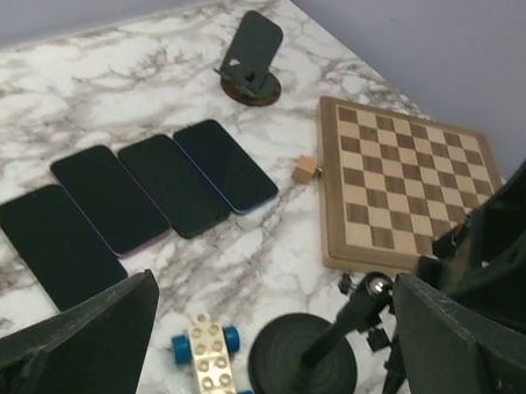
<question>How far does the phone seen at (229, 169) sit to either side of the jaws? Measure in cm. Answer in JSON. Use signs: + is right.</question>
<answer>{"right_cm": -7.4}</answer>
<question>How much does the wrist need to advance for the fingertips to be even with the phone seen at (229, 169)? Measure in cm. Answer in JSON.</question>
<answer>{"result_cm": 34.3}</answer>
